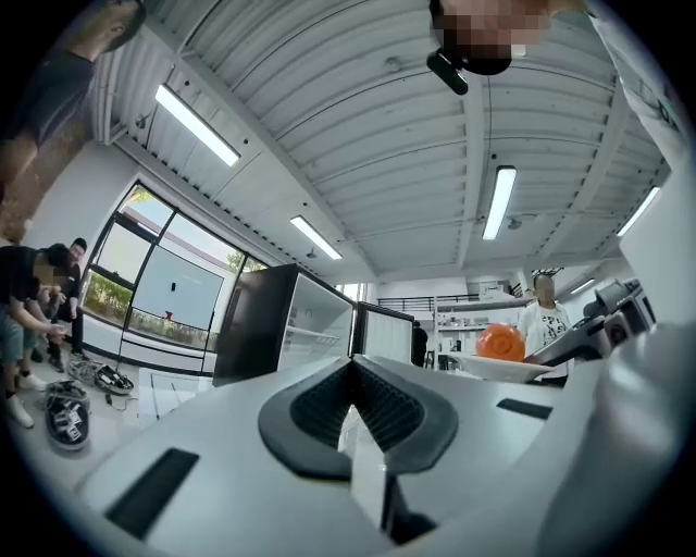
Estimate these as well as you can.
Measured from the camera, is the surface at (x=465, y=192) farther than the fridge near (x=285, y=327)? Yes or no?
yes
